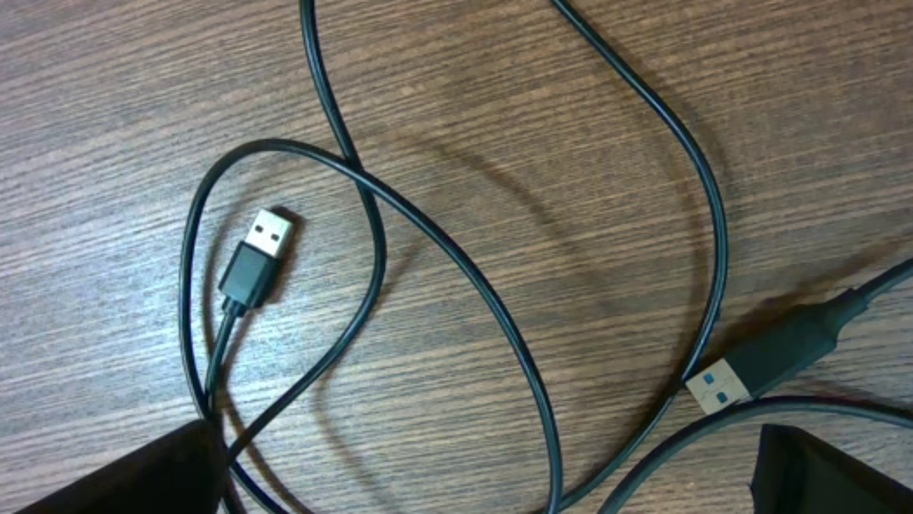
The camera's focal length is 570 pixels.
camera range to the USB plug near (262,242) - 17.9 centimetres
